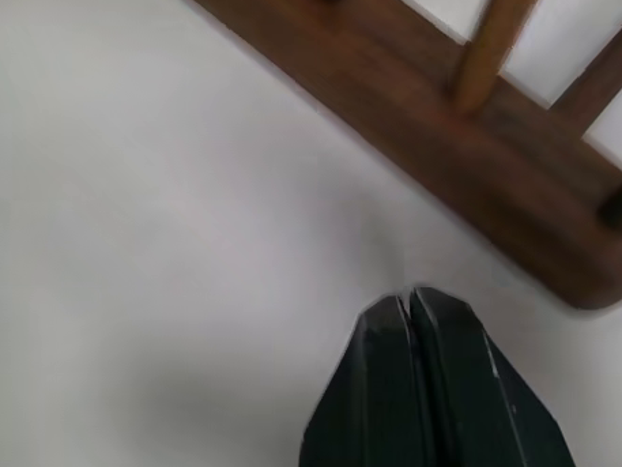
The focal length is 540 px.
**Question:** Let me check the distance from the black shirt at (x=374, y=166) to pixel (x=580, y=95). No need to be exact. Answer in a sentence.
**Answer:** I can't tell, because I don't see any black shirt.

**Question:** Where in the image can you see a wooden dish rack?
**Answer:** (x=468, y=143)

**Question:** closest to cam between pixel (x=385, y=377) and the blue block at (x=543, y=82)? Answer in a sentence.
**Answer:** This image doesn't seem to have a blue block in it.

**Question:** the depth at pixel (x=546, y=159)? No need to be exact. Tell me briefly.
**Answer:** Roughly 121 millimetres.

